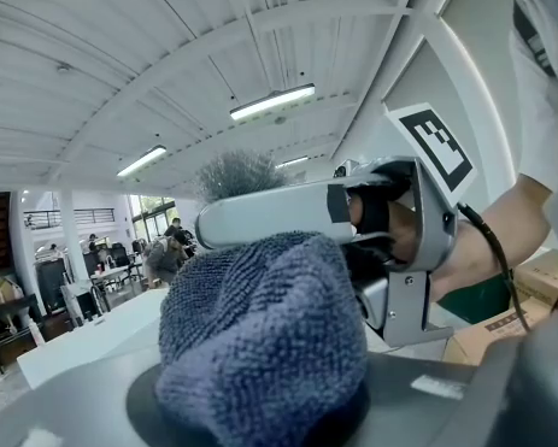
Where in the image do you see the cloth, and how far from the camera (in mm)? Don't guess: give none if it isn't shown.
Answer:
(264,342), 46 millimetres
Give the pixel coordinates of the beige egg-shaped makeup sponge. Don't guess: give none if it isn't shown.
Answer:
none
